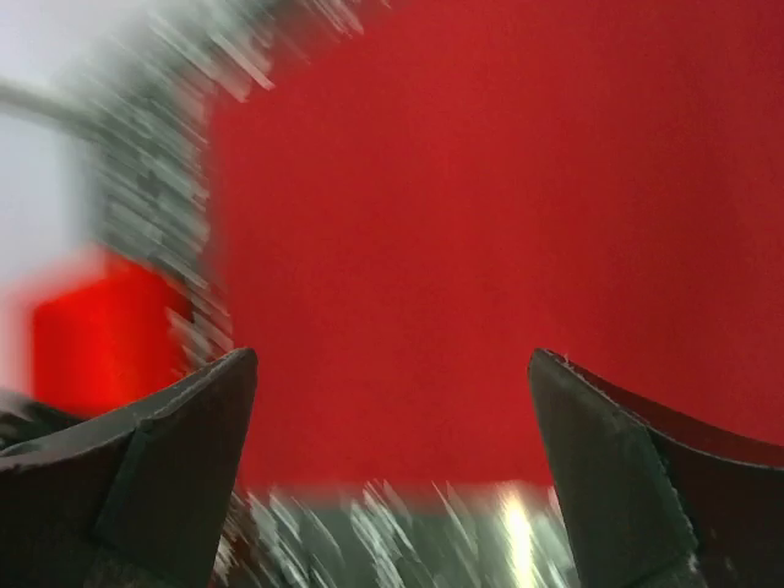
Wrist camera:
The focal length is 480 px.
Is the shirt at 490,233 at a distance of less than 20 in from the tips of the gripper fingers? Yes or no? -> Yes
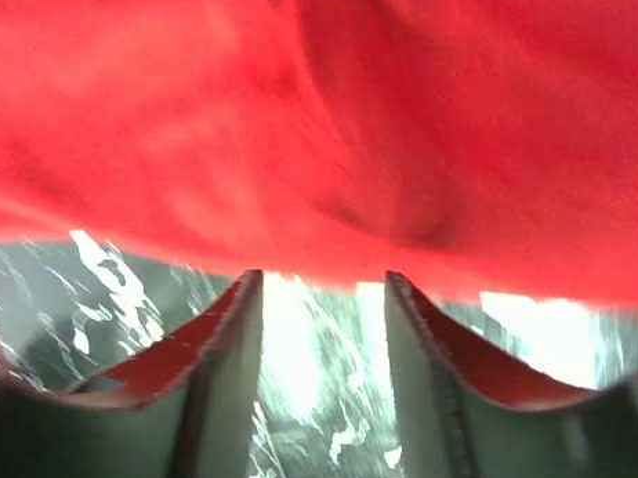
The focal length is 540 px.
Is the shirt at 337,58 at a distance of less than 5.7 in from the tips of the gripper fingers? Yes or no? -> Yes
